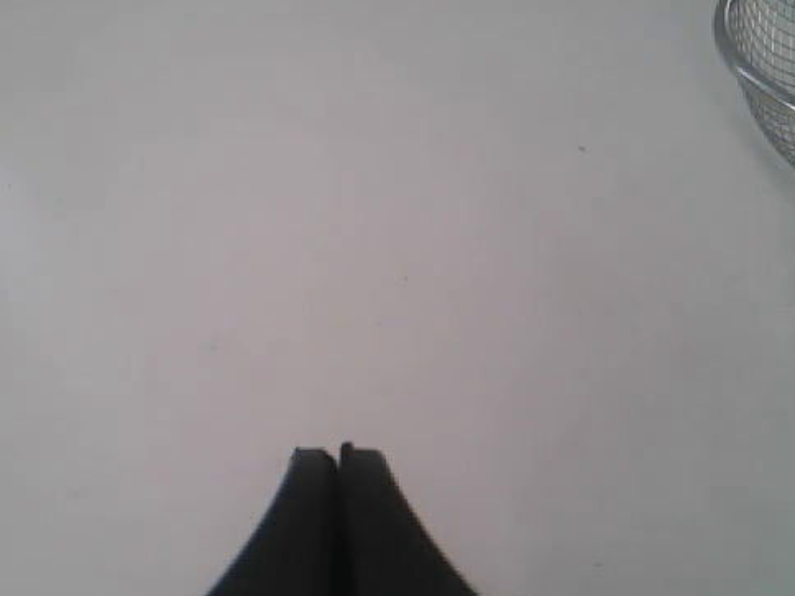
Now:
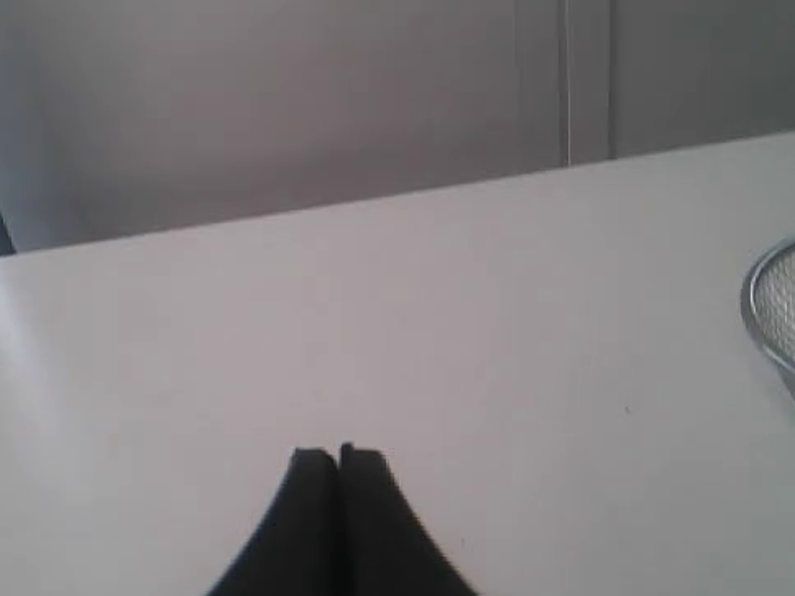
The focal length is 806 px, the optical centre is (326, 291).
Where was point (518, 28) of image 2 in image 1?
out of view
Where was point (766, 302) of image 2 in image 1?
[740, 24]
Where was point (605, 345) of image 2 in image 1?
[562, 86]
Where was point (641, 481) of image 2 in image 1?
[589, 219]
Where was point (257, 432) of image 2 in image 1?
[189, 182]
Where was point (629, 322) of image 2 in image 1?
[590, 61]
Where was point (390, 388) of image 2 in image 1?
[332, 135]
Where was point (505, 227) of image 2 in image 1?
out of view
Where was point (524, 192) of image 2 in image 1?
out of view
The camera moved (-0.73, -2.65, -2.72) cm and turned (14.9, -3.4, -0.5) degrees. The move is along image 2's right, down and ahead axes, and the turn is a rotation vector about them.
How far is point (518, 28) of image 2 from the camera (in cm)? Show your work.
Same point in image 1: out of view, so can't triangulate
Estimated depth ≈ 104.4 cm
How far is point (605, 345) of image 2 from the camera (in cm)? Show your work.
Same point in image 1: (562, 86)
Lens distortion: small
Without the rotation = (562, 86) rotated by (-14.9, 3.4, 0.5) degrees = (608, 300)
Shift in y = 300 - 345 = -45 px
Pixels from centre = 300 - 291 = 9 px
Depth = (focal length · move down - pixels from centre · move ahead) / shift = (806 · (-2.65) - 9 · (-2.72)) / (-45) = (-2135.9 - (-24.48)) / (-45) = -2111.42 / (-45) = 46.9 cm
